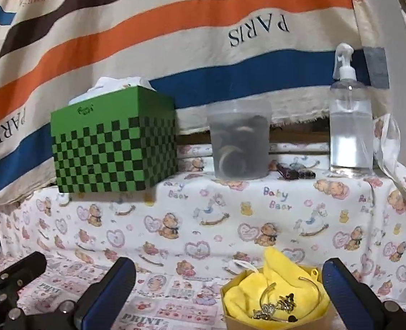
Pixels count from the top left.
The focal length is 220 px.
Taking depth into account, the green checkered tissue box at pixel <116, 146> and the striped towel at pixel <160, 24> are 0.24 m apart.
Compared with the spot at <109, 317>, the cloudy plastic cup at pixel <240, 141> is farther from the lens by 0.21 m.
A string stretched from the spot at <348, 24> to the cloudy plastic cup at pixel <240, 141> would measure 0.26 m.
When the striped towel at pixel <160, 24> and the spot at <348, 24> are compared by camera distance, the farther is the striped towel at pixel <160, 24>.
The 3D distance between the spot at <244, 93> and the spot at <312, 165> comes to 0.17 m.
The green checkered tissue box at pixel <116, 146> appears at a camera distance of 0.27 m.
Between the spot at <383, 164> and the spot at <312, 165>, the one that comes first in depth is the spot at <383, 164>.
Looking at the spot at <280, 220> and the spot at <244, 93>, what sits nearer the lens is the spot at <280, 220>.
